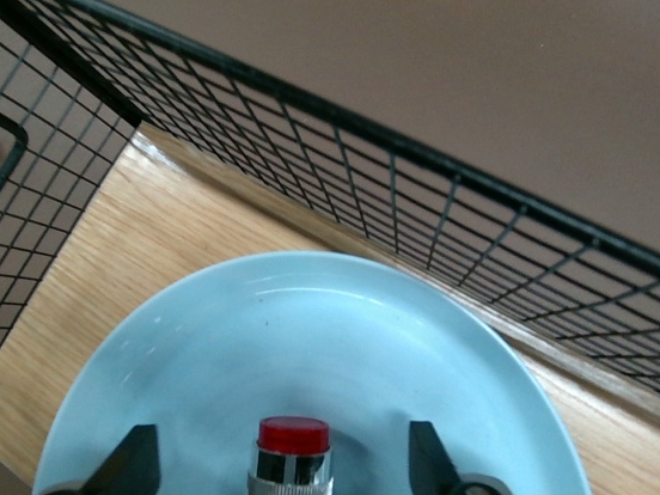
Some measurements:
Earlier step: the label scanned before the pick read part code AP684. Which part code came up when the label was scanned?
Part code AP684
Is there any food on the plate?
No, there is no food visible on the plate.
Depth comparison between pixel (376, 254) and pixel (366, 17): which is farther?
pixel (366, 17)
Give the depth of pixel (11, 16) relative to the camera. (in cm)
14.5
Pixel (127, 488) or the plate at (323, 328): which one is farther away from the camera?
plate at (323, 328)
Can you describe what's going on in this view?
A light blue plate sits on a wood-grain surface bordered by black wire mesh. A small cylindrical object with a red top is over the plate, between two dark gripper fingers at the bottom of the view.
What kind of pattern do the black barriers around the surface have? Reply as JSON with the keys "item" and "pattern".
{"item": "black wire barrier", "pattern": "open grid mesh"}
